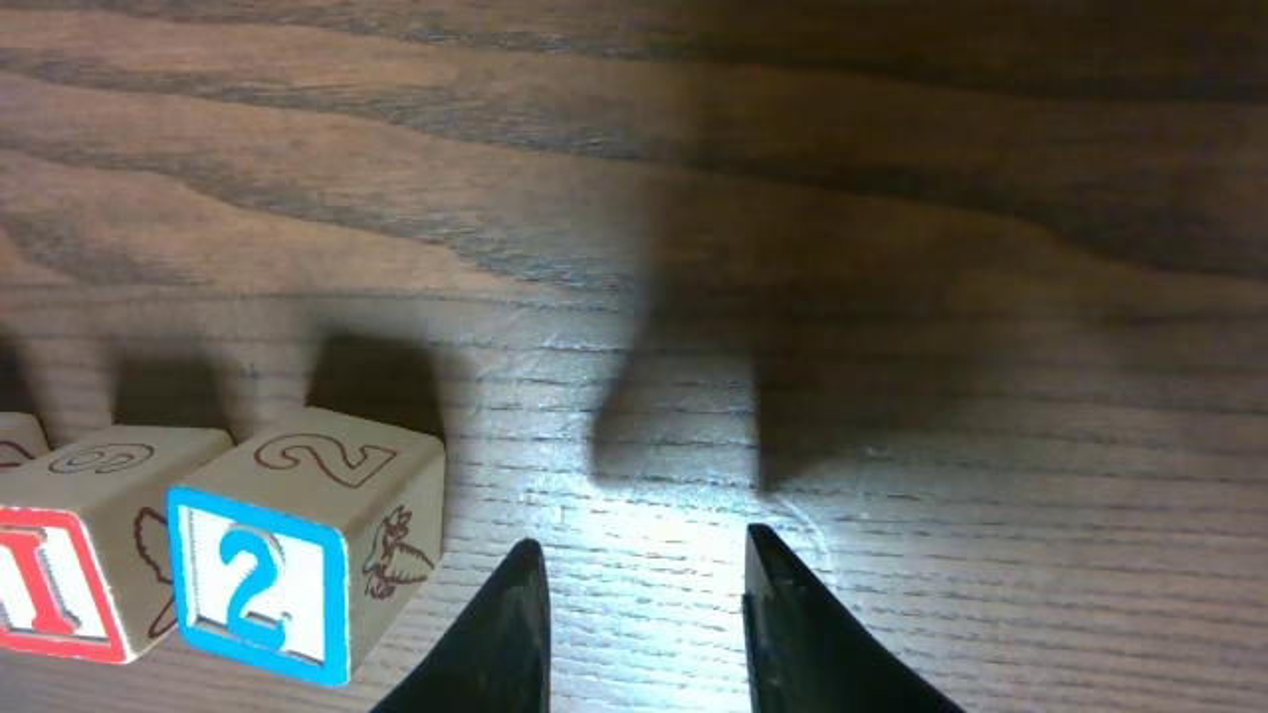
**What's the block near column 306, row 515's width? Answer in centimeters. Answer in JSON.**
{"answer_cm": 4.1}

